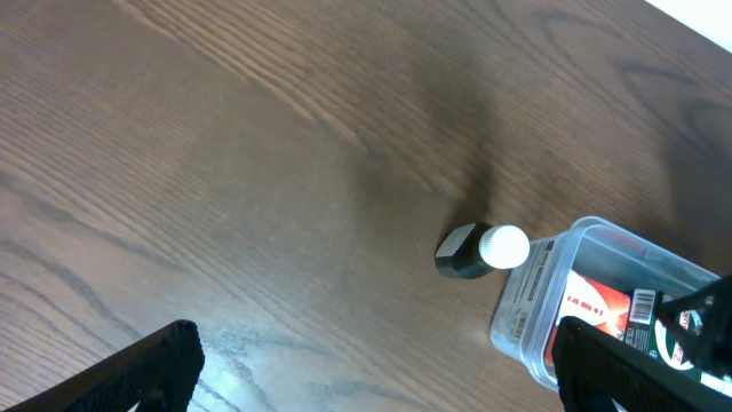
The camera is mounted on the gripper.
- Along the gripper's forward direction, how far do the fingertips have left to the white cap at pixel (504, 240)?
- 150 millimetres
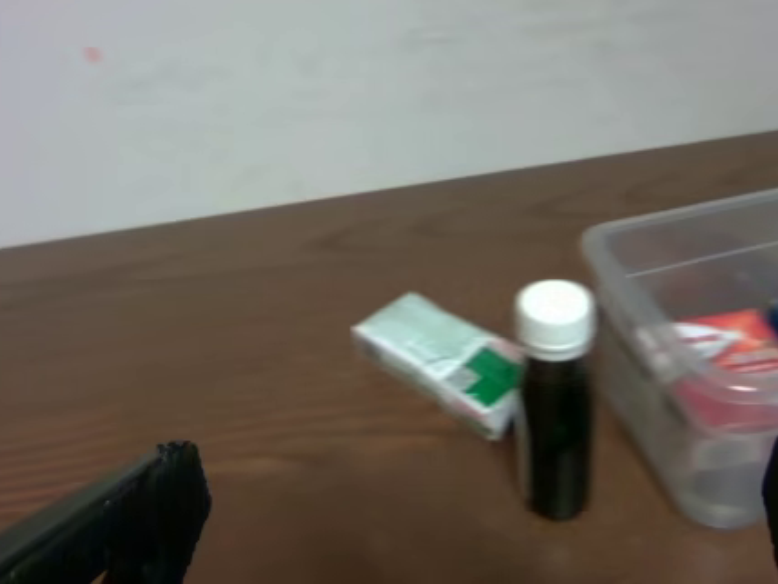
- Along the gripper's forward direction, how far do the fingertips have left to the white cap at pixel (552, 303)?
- 130 millimetres
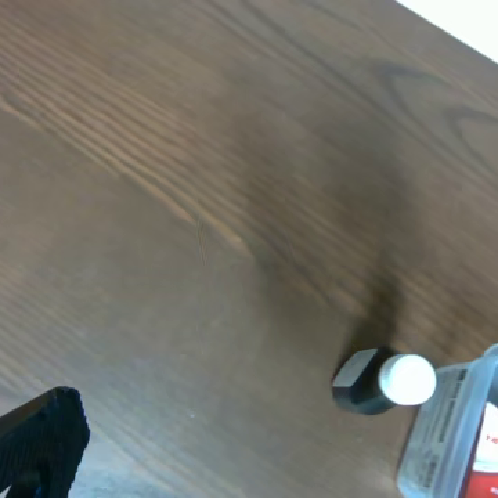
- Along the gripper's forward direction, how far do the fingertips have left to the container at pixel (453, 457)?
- 129 millimetres
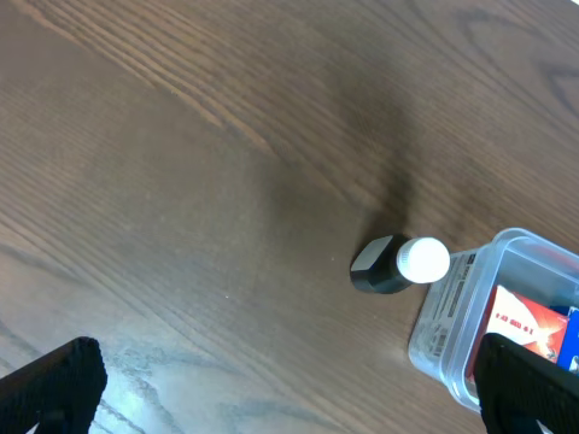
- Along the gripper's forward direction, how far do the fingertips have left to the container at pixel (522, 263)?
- 199 millimetres
